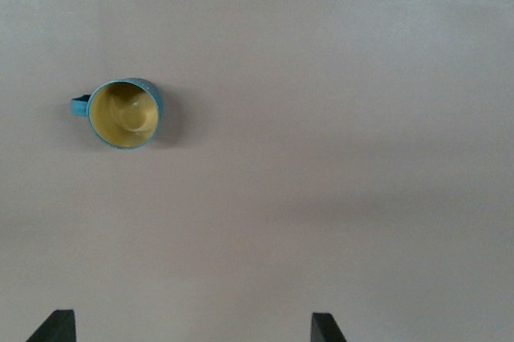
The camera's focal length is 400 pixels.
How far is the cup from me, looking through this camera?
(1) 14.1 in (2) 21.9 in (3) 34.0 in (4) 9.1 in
2
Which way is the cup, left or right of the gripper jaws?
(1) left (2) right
1
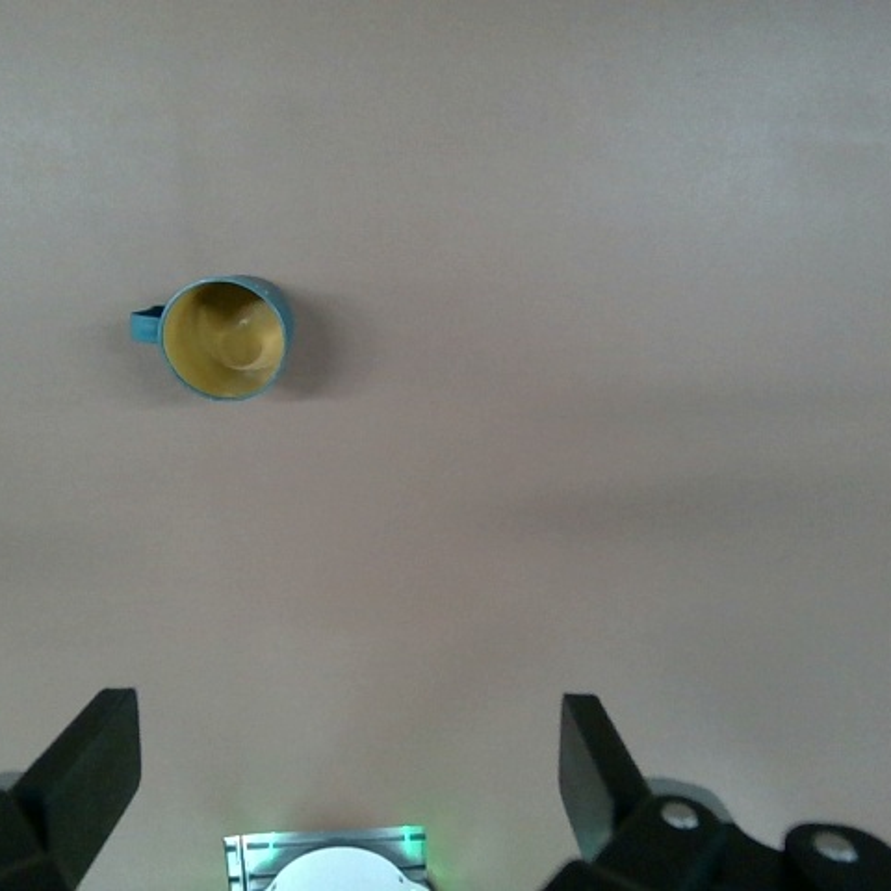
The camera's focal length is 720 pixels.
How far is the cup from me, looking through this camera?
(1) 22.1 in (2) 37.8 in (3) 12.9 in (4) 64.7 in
1
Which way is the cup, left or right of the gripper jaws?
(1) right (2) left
2
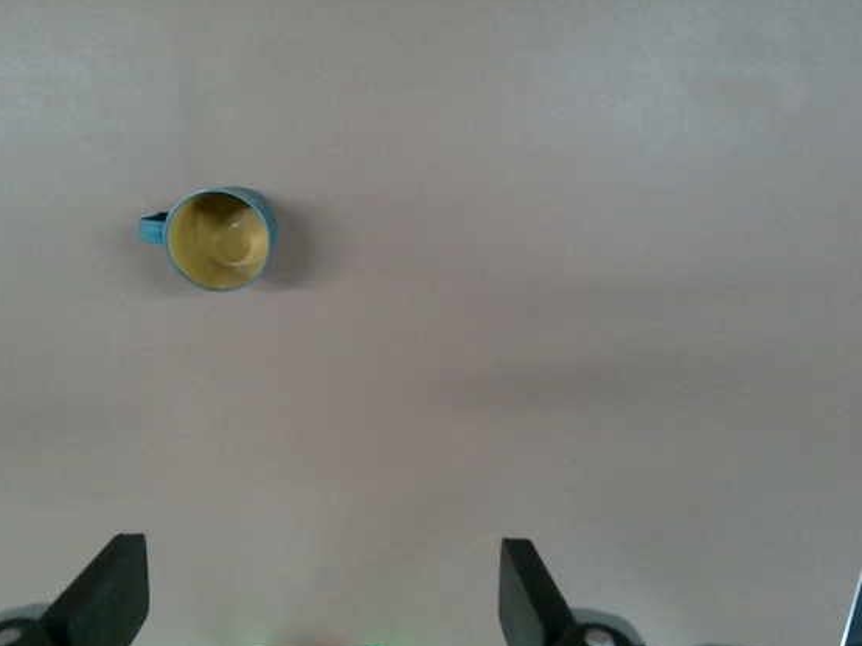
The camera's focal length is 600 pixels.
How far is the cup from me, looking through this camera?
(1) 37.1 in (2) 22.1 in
2
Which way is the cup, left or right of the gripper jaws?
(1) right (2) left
2
